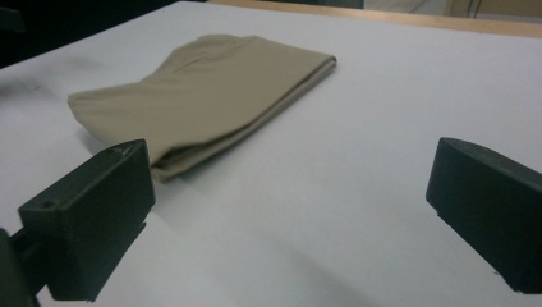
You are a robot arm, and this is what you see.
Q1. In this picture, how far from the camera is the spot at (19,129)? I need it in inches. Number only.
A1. 12.2

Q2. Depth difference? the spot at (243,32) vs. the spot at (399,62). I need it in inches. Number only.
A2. 5.5

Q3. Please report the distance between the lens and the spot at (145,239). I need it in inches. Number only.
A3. 7.1

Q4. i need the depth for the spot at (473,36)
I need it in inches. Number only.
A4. 12.7

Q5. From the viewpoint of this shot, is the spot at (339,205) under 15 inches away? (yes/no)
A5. yes

